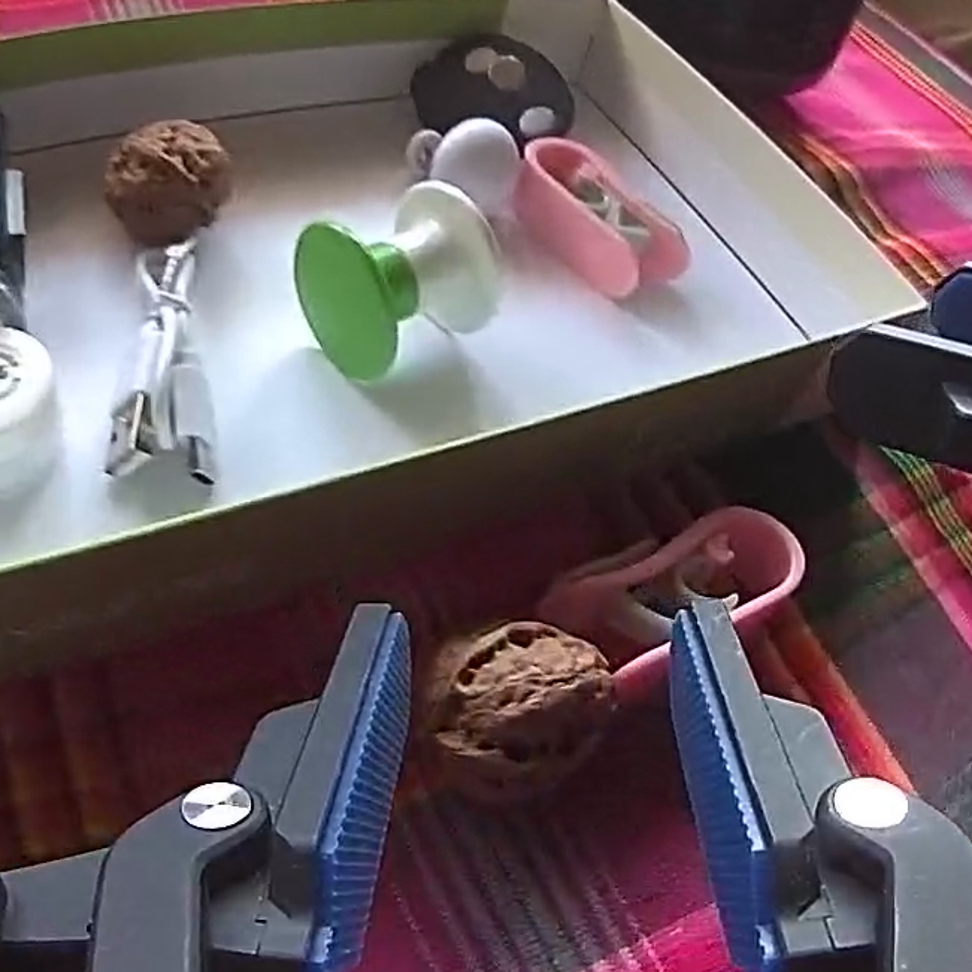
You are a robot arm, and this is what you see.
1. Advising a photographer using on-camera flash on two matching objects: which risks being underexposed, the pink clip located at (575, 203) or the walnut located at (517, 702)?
the pink clip
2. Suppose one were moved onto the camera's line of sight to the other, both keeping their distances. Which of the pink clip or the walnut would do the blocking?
the walnut
